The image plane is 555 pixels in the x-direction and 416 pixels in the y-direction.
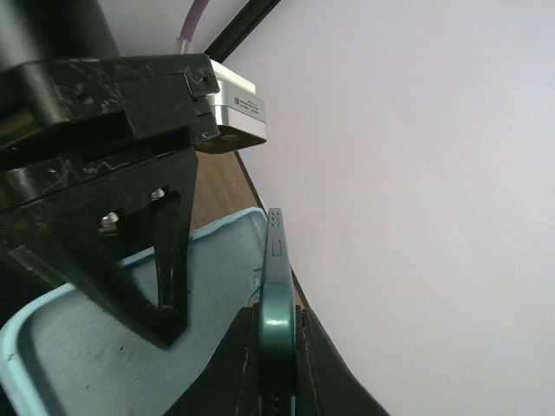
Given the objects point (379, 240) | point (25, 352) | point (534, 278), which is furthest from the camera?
point (379, 240)

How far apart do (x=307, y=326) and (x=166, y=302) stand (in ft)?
0.25

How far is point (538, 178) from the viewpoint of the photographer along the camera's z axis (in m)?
0.41

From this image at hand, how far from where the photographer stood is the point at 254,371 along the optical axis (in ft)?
0.22

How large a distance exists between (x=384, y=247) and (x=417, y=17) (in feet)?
1.11

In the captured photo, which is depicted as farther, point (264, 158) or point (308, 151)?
point (264, 158)

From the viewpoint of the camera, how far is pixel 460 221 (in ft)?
1.51

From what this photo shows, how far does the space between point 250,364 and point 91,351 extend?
77mm

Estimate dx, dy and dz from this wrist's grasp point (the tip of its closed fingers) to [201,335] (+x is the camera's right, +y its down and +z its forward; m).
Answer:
(-0.036, 0.026, 0.063)

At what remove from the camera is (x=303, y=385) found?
0.195ft

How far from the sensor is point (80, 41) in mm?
99

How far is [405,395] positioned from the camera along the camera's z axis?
0.52 meters

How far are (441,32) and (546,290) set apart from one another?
36.2 cm

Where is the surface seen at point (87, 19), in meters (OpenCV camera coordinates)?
(-0.057, -0.057, 0.102)

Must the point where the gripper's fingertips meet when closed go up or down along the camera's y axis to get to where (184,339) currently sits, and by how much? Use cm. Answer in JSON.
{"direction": "down", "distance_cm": 2.4}

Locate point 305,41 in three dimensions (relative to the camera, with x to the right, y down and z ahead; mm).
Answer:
(52, -289, 583)

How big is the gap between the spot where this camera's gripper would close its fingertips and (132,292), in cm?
5.7

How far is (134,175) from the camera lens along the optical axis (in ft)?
0.36

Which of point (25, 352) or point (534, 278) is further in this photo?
point (534, 278)

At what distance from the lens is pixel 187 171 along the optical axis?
5.19 inches

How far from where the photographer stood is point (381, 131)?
1.692ft

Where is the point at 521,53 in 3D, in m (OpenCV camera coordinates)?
(0.302, -0.190, 0.412)

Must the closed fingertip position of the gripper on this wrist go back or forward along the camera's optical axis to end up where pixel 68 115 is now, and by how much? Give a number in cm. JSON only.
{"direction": "back", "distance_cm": 2.3}

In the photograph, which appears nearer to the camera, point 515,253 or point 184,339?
point 184,339

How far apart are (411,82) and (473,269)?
0.28 m

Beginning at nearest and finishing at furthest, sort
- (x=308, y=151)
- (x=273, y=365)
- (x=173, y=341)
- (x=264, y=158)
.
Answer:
(x=273, y=365) → (x=173, y=341) → (x=308, y=151) → (x=264, y=158)

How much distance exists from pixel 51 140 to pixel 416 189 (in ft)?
1.57
